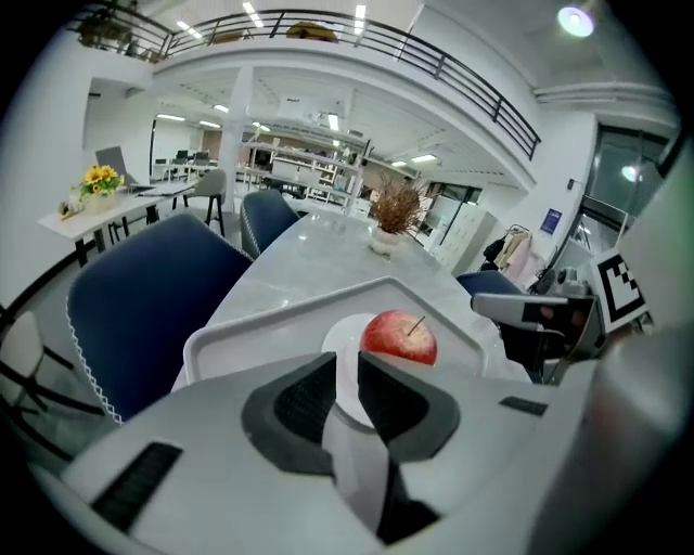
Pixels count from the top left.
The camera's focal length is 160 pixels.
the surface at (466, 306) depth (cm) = 45
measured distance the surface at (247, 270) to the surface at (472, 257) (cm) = 447
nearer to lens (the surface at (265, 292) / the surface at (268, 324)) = surface at (268, 324)
